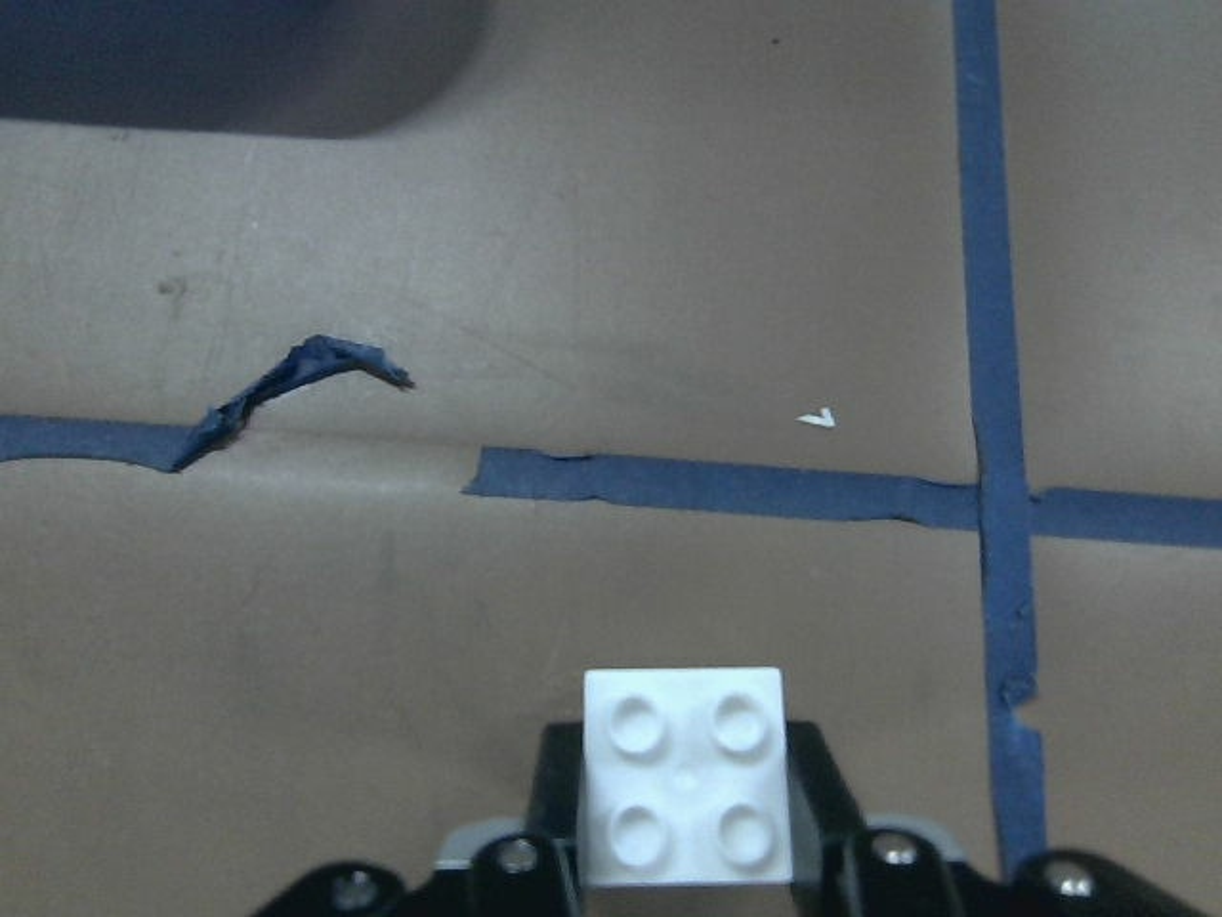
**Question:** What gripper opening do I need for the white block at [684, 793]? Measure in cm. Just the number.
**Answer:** 3.2

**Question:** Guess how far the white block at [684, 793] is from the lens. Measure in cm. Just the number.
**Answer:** 14.1

